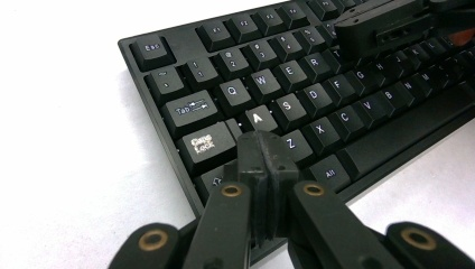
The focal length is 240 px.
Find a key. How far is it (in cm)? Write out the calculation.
Position in the image: (191, 113)
Edges: (165, 123), (213, 103)
Size in pixels = sqrt((213 - 165)^2 + (123 - 103)^2) = 52 px
Physical size ≈ 2.5 cm
Depth = focal length * physical size / size in pixels = 240 * 2.5 / 52 = 11.5 cm
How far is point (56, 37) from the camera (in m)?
0.143
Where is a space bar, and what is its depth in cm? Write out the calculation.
Position in the image: (366, 154)
Edges: (400, 118), (415, 143)
Size in pixels = sqrt((415 - 400)^2 + (143 - 118)^2) = 29 px
Physical size ≈ 1.6 cm
Depth = focal length * physical size / size in pixels = 240 * 1.6 / 29 = 13.2 cm
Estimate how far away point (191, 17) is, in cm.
17.1
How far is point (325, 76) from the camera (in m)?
0.145
